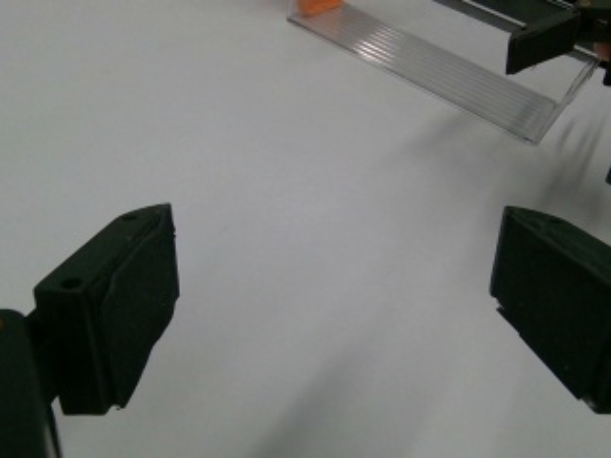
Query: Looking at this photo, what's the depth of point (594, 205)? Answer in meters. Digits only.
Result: 0.282
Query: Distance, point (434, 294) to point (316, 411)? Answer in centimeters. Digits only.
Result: 8.4
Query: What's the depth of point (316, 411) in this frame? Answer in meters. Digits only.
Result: 0.156
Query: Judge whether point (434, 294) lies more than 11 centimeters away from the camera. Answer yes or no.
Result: yes
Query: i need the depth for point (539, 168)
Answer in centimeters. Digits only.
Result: 29.9
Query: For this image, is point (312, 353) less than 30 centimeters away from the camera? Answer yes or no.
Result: yes
